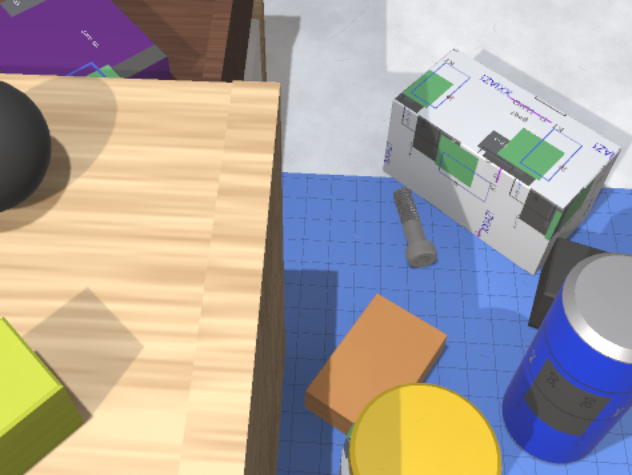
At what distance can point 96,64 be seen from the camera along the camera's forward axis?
0.399 metres

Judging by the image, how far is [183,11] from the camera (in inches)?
18.16

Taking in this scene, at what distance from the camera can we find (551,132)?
48.6cm

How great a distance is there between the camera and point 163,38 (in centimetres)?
44.9

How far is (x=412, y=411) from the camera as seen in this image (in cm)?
34.0

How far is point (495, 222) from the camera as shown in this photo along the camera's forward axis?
506 mm

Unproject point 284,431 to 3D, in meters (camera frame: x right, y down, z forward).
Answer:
(-0.018, 0.106, 0.458)

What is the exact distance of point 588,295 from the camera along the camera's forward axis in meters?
0.355

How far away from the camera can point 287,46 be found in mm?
621

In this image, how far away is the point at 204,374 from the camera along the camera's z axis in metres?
0.234
